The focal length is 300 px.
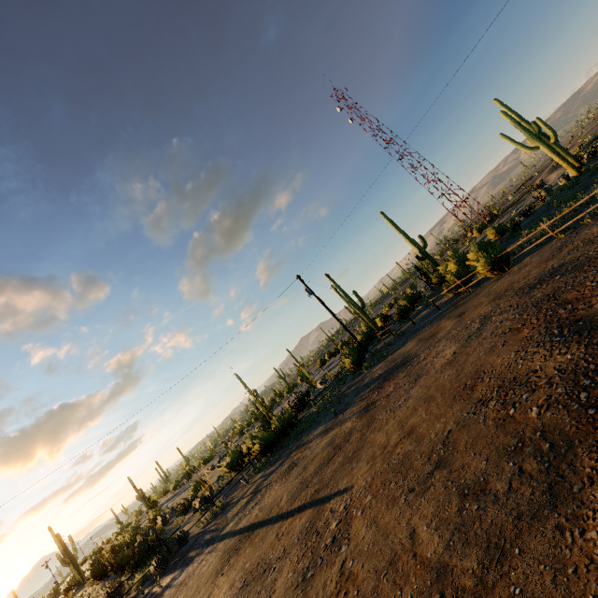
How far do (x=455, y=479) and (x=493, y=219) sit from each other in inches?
3347

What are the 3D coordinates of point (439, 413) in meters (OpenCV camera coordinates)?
(3.14, 2.55, 6.67)

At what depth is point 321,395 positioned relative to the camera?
2261 centimetres

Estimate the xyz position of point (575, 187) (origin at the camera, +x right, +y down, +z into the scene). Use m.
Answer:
(19.78, -8.00, 21.42)

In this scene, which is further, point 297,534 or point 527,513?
point 297,534

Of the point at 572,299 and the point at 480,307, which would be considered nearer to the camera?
the point at 572,299

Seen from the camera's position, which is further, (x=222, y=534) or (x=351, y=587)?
(x=222, y=534)

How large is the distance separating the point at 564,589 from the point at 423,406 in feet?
17.3

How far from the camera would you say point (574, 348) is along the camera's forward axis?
492cm

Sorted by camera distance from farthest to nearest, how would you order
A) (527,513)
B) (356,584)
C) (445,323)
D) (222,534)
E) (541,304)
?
1. (445,323)
2. (222,534)
3. (541,304)
4. (356,584)
5. (527,513)

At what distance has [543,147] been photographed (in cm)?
2438

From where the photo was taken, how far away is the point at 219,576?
8.48m

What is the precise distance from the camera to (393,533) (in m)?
4.50

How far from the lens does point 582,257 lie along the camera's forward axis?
27.6ft

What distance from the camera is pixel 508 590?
2738 mm

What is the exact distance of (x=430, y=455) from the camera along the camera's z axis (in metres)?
5.49

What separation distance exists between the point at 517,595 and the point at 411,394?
6.54 metres

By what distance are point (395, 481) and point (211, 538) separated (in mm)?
10793

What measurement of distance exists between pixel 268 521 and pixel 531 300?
10.1 metres

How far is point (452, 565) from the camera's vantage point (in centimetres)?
335

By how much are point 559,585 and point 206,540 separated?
14.1m

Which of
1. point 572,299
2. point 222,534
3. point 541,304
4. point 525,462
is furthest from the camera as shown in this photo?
point 222,534

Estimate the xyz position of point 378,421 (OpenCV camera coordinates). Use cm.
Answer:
(249, 383, 933)
